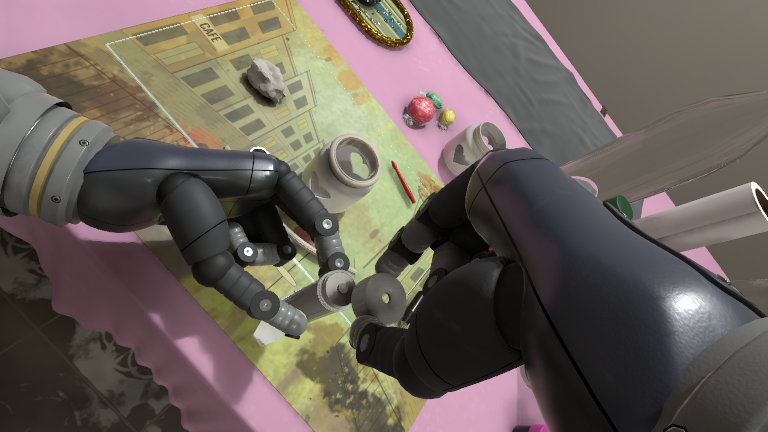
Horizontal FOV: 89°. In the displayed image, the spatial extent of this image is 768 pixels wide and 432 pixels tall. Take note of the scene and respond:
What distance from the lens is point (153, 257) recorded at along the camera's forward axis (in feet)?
0.95

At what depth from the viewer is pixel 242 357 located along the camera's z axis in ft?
0.98

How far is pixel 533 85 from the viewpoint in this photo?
69.9cm

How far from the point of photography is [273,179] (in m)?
0.24

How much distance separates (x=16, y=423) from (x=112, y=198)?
881 millimetres

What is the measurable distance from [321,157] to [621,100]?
1.70m

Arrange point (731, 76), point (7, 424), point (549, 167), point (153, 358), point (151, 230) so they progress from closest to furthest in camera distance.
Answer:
point (549, 167) → point (151, 230) → point (153, 358) → point (7, 424) → point (731, 76)

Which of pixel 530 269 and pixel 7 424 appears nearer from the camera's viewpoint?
pixel 530 269

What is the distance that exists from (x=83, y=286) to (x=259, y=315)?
212mm

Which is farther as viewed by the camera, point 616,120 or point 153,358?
point 616,120

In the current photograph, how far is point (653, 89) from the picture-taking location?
153.8 cm

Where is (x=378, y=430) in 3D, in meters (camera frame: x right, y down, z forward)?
(-0.005, 0.181, 0.333)

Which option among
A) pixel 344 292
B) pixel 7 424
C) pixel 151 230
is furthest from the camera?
pixel 7 424

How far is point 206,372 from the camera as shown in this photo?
28.2 cm

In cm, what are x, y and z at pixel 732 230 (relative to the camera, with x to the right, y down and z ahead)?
(38.5, 1.6, 43.5)

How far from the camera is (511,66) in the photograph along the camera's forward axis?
0.68 metres

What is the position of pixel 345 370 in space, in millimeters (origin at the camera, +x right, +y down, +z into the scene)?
(-33, 132, 335)

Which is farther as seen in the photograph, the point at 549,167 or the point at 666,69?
the point at 666,69

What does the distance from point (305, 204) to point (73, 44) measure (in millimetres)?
242

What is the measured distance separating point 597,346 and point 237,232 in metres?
0.23

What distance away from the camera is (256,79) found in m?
0.38

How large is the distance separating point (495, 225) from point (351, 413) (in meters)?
0.27

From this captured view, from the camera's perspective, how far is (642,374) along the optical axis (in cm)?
6.3
